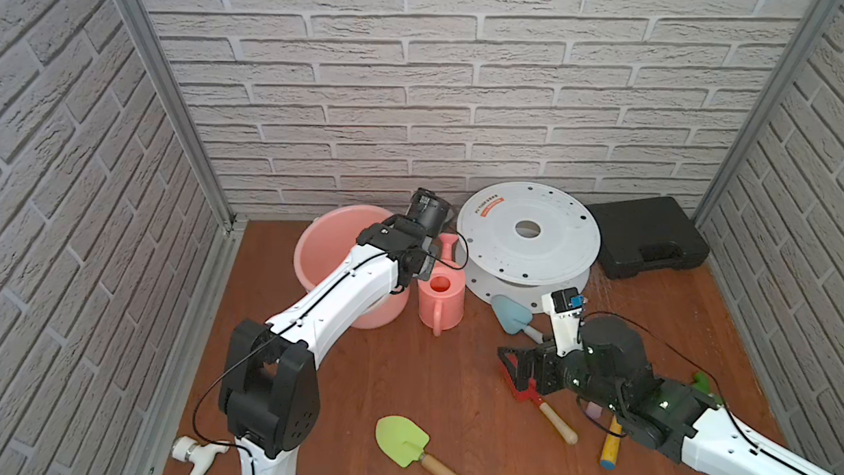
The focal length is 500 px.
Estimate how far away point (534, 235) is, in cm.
106.9
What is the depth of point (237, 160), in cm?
113.8
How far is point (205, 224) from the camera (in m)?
1.187
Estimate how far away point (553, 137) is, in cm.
109.1
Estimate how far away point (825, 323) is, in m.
0.862
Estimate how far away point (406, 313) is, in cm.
102.3
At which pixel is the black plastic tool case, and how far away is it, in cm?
(641, 234), 111.0 cm
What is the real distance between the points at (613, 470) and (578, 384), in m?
0.293
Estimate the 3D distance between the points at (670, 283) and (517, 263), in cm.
37.8
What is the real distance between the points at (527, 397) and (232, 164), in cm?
83.4
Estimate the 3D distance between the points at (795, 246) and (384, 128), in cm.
84.3
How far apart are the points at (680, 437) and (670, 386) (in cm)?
7.2
